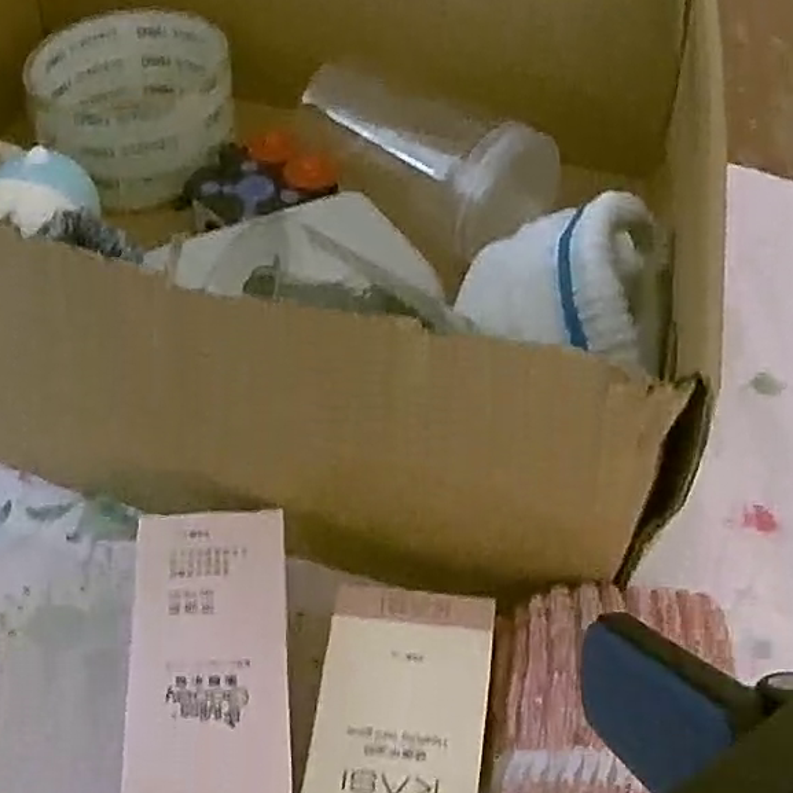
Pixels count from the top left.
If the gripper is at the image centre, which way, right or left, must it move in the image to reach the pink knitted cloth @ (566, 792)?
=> right
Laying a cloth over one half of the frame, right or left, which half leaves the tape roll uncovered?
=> right
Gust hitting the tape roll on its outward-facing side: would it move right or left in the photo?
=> right
